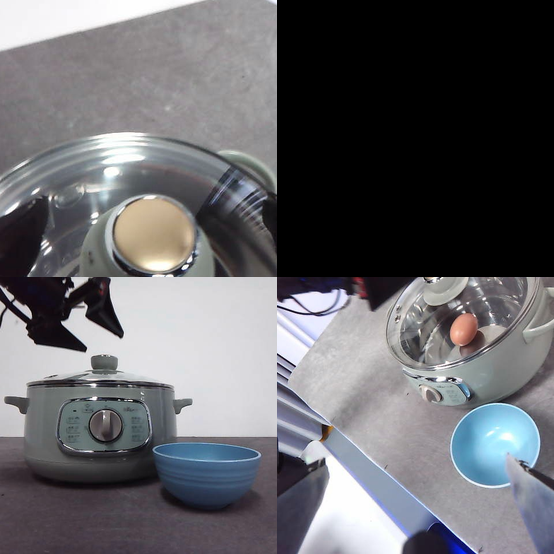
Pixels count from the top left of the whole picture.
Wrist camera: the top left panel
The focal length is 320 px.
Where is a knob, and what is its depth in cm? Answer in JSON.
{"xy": [153, 241], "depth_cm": 14.9}
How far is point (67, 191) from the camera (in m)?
0.248
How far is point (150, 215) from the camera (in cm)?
16.0
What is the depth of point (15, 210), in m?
0.114
